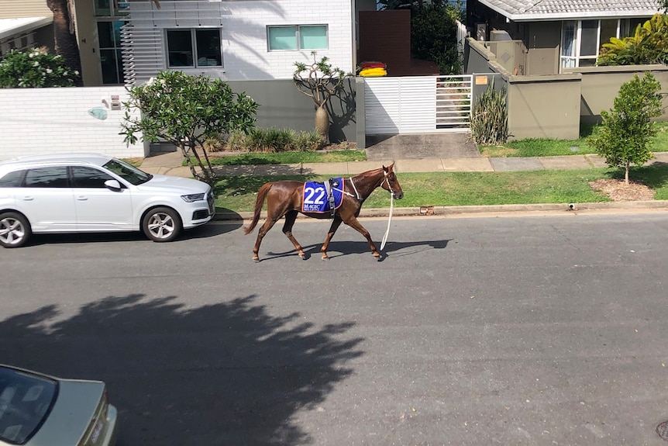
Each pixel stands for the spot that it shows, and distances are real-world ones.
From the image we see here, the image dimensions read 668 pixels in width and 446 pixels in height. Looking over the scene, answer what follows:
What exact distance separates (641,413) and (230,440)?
12.8ft

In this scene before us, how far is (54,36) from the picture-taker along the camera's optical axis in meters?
24.7

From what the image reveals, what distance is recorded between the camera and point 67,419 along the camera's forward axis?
5195 millimetres

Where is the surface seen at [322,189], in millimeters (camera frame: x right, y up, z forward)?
(-178, 527, 11188)

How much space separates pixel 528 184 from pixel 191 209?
7.63 m

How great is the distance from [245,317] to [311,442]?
10.4ft

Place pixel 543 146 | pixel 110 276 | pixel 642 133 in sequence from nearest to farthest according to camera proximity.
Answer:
pixel 110 276
pixel 642 133
pixel 543 146

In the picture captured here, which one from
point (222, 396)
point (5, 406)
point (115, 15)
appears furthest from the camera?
point (115, 15)

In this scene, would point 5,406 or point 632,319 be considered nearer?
point 5,406

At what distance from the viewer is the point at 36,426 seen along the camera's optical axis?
5023mm

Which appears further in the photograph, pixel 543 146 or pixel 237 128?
pixel 543 146

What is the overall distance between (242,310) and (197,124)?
6.99 m

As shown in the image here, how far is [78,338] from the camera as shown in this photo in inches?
349

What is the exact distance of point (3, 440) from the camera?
4.75 meters

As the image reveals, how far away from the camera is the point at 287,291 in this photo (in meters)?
10.3

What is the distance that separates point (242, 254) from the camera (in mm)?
12250

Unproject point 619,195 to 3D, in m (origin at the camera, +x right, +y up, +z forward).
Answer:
(6.03, 0.59, 14.91)

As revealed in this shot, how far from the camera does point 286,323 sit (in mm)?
9109

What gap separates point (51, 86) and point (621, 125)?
1528 cm

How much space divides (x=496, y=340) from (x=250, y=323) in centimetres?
310

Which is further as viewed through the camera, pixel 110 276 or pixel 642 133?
pixel 642 133

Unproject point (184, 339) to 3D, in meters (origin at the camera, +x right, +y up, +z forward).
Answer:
(-1.85, -1.44, 8.73)

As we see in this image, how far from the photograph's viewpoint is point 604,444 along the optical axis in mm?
6285
